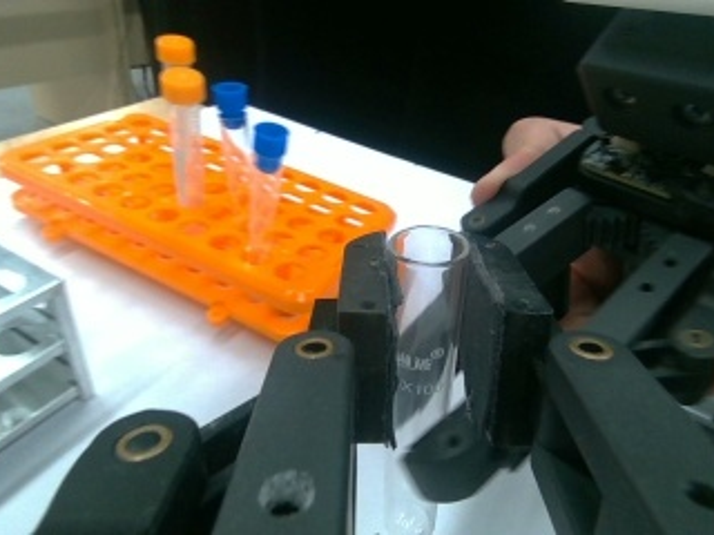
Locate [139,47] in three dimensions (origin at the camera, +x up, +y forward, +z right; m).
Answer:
(0.749, 1.664, -0.740)

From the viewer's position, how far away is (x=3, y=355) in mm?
200

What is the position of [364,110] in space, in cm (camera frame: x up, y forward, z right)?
(39.3, 121.1, 2.0)

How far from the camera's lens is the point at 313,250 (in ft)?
0.945

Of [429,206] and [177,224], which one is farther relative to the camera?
[429,206]

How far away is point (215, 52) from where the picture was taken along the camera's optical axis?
1.355 meters

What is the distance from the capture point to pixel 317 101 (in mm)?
1275

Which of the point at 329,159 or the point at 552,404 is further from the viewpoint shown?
the point at 329,159

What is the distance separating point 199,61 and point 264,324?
1.301 metres

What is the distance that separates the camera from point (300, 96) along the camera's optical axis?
130.4cm

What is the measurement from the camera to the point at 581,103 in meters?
0.938

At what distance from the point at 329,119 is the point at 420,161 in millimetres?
282

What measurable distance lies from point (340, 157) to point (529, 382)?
0.449 m

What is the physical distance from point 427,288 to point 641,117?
0.091 meters

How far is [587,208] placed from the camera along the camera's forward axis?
14.7 centimetres

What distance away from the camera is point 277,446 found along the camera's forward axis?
0.055 meters

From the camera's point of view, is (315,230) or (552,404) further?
(315,230)
